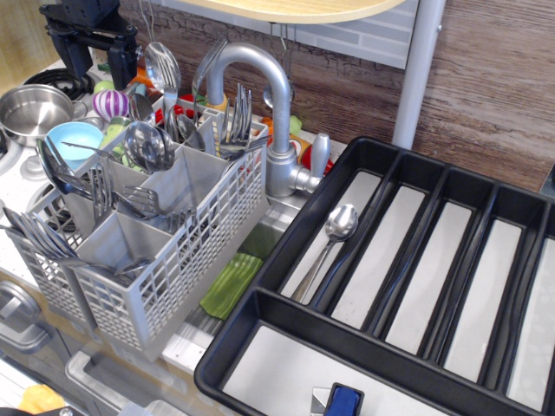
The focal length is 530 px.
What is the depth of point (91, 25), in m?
0.473
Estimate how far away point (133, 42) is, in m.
0.481
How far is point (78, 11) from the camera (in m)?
0.465
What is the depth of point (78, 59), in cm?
52.7
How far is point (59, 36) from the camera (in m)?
0.497
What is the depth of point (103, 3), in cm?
47.7
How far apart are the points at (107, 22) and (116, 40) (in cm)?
1.8
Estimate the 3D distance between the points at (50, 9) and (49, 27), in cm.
1.9
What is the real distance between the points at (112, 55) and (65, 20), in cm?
5.2
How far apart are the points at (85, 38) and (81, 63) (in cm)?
4.3
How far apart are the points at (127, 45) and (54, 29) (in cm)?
7.4
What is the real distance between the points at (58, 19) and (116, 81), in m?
0.073
